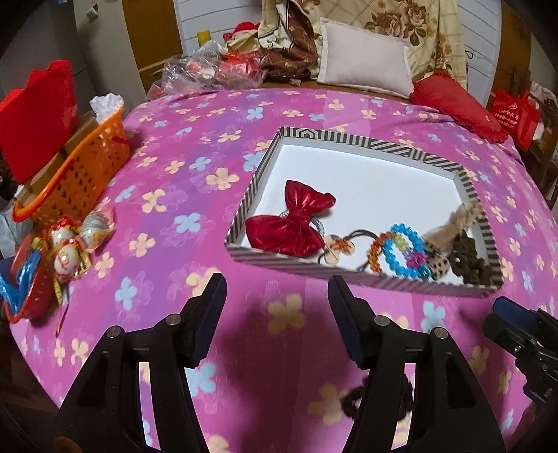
### Is the distance from the camera to the striped-rim white tray @ 366,143 greater than the distance to the red bow @ 291,223? (yes/no)
Yes

### Pixel 248,286 is further than pixel 169,328 by how much? Tell me briefly.
Pixel 248,286 is 14.0 centimeters farther back.

### Okay, pixel 281,284 versus pixel 209,162: which one's closer to the camera? Tell me briefly.
Looks like pixel 281,284.

### camera to pixel 413,85 distance pls
Tell me briefly.
60.8 centimeters.

### Roughly how far is the red bow @ 291,223 from pixel 209,162 in the actual scene? Tell me briefly.
approx 20.2 centimeters

### Camera-to-pixel 264,404 range? Tell me briefly.
It's 14.0 centimeters away.

### Between pixel 264,404 and the striped-rim white tray @ 366,143, how far is it? Tell me briefly.
It comes to 36.1 centimeters.

